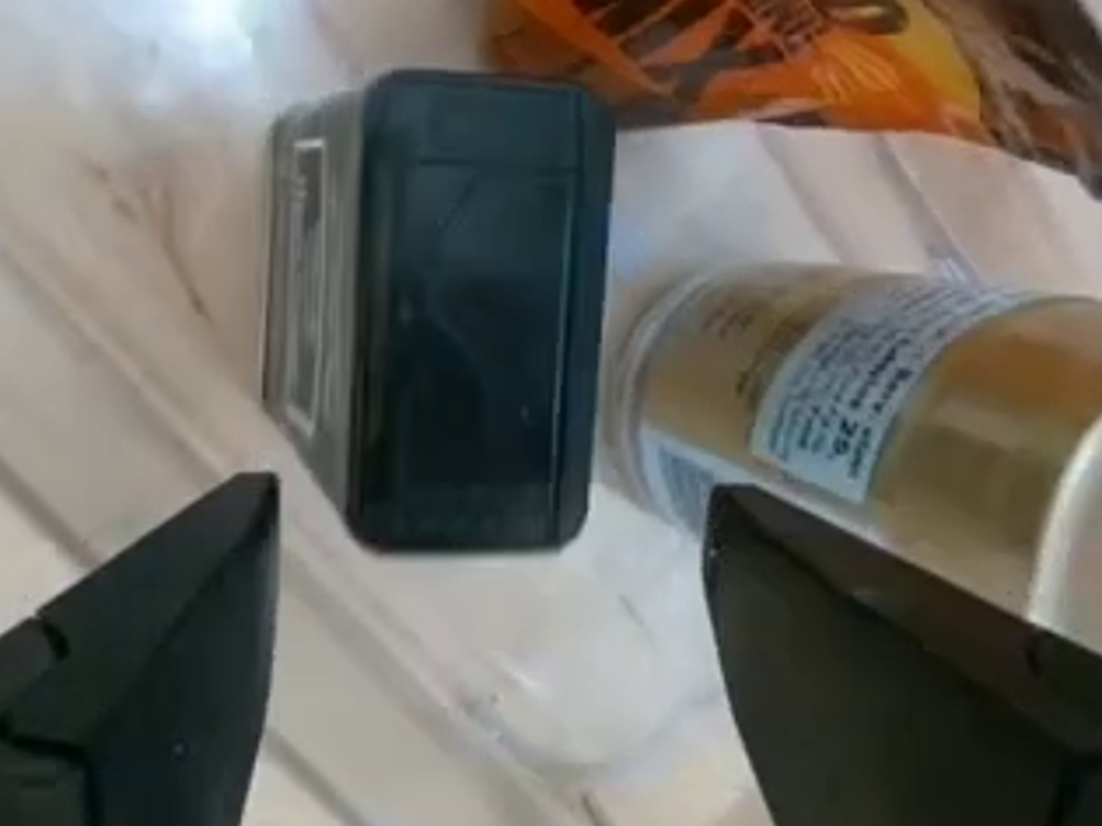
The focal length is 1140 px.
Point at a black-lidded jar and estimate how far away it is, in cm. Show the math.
Location: (446, 313)
Edges: (420, 555), (447, 70)
Apparent span = √((447 - 420)² + (555 - 70)²) = 486 px
True span ≈ 5.7 cm
Depth = focal length · true span / apparent span = 1140 · 5.7 / 486 = 13.4 cm
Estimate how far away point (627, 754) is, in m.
0.246
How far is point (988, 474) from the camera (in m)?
0.135
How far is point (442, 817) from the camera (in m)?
0.238
